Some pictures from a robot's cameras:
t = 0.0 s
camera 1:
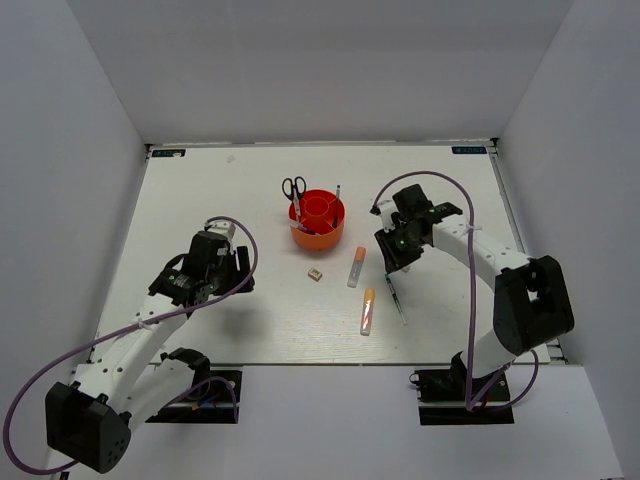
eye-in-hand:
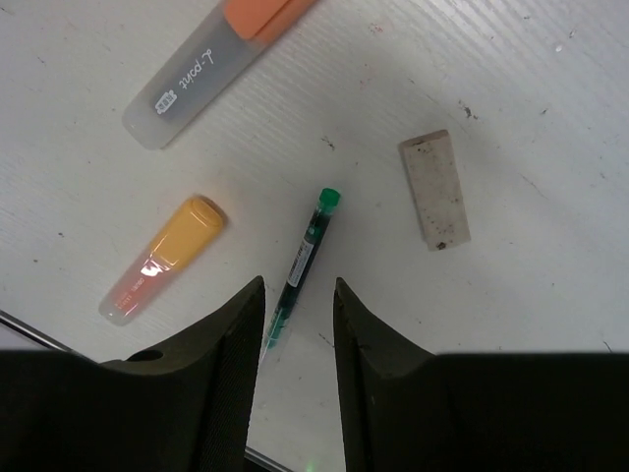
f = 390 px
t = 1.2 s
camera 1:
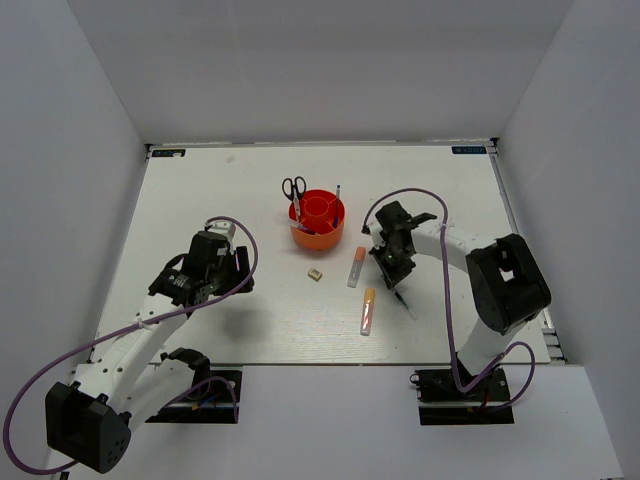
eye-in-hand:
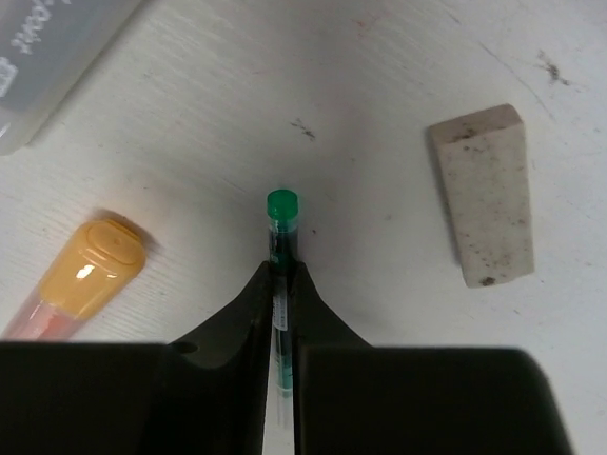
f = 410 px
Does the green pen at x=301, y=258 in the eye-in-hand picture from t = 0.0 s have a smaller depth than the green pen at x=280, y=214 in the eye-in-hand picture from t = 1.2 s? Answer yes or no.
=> no
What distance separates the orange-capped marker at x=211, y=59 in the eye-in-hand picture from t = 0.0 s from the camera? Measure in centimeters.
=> 15.9 cm
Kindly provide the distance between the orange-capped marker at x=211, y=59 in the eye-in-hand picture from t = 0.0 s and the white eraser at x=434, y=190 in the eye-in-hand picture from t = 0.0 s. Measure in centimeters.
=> 11.1 cm
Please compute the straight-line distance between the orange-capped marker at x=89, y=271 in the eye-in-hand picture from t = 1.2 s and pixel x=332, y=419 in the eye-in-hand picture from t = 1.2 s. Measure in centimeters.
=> 12.7 cm
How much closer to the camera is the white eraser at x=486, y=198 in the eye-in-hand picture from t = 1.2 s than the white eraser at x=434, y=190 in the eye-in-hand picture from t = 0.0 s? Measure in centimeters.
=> 6.4 cm
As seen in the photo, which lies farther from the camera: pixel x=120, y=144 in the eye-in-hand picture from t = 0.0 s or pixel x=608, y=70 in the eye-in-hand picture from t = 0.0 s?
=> pixel x=120, y=144 in the eye-in-hand picture from t = 0.0 s
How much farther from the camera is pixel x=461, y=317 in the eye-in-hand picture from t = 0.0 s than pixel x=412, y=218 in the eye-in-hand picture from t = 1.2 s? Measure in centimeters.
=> 8.9 cm
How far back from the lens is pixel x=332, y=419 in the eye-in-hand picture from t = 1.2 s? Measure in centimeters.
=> 3.0 cm
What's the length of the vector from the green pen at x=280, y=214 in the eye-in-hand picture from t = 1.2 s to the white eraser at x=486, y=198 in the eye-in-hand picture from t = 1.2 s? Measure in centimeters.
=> 5.8 cm
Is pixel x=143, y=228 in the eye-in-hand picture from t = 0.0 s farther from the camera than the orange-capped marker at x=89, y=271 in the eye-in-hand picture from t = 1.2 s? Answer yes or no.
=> yes
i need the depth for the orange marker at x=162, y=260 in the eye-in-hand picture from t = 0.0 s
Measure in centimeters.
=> 21.2 cm
